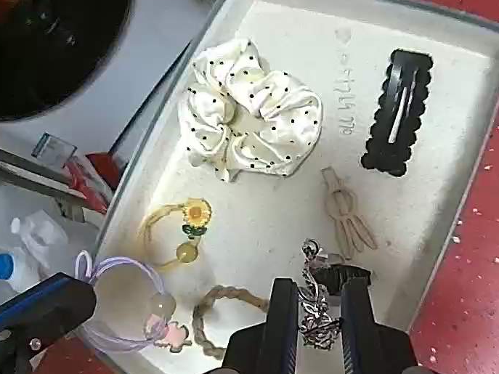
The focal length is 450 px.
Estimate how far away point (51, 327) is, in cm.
15.0
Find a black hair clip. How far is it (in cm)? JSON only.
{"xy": [410, 71], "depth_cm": 27.1}
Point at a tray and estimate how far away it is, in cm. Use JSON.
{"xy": [329, 35], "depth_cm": 30.8}
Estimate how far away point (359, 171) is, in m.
0.274
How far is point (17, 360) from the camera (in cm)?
12.2
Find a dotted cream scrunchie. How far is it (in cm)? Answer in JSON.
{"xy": [245, 117], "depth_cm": 29.9}
